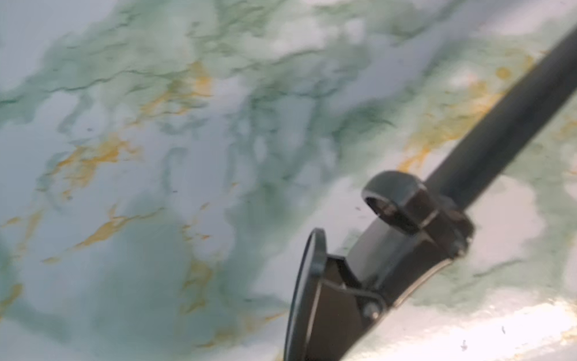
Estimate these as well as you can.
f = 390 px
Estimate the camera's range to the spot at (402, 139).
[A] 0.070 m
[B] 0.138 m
B

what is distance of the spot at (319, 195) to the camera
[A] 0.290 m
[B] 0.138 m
B

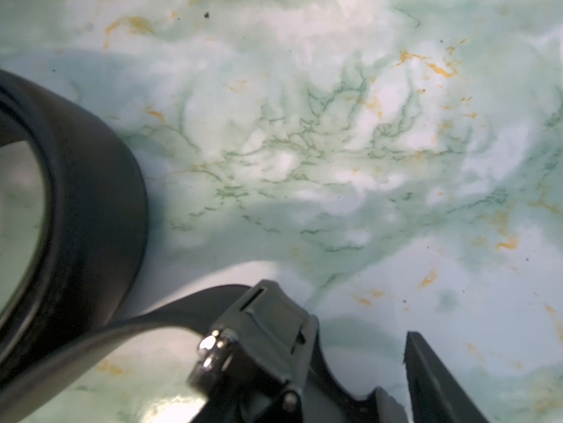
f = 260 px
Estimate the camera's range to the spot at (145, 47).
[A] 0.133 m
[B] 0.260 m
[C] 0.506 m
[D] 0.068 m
A

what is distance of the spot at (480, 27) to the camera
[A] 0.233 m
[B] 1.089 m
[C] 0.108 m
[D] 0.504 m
C

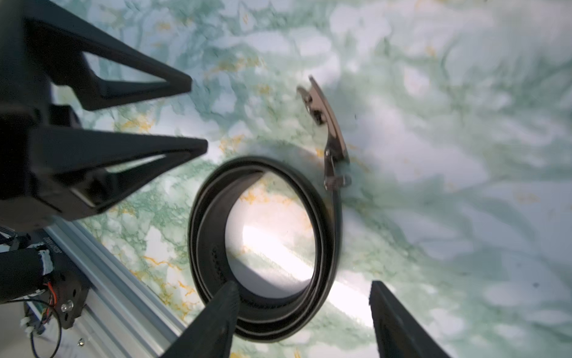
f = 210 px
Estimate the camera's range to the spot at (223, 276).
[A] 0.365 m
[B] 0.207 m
B

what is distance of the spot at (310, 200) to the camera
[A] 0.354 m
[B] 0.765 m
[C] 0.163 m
C

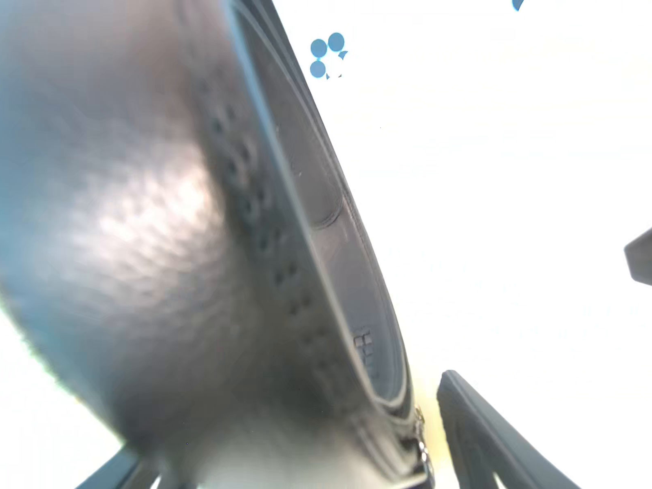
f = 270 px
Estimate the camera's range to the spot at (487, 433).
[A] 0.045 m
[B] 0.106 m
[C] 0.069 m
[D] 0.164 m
C

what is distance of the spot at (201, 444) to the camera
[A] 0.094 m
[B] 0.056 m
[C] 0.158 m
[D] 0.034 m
B

